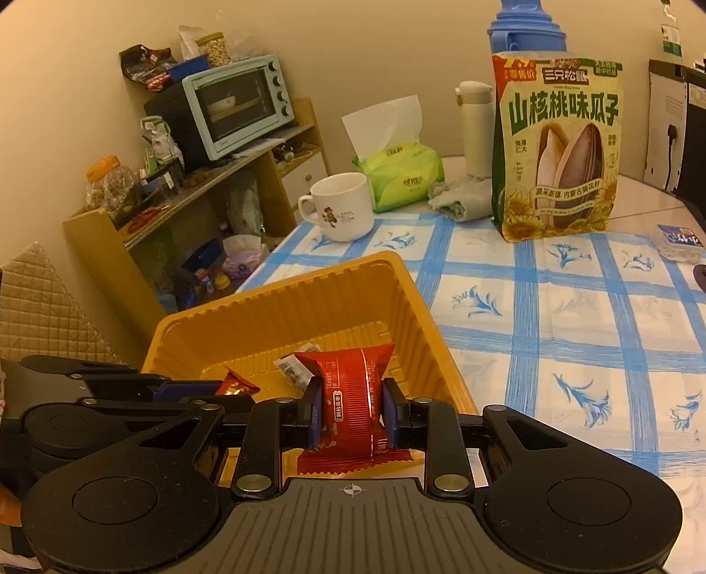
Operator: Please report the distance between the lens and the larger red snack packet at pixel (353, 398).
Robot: Somewhere near 12.3 cm.
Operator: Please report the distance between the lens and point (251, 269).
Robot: Somewhere near 104.8 cm.
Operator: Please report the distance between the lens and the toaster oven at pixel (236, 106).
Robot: Somewhere near 98.2 cm.
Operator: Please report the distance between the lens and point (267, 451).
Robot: Somewhere near 6.6 cm.
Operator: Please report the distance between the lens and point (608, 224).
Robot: Somewhere near 40.5 cm.
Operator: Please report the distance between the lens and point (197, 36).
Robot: Somewhere near 93.3 cm.
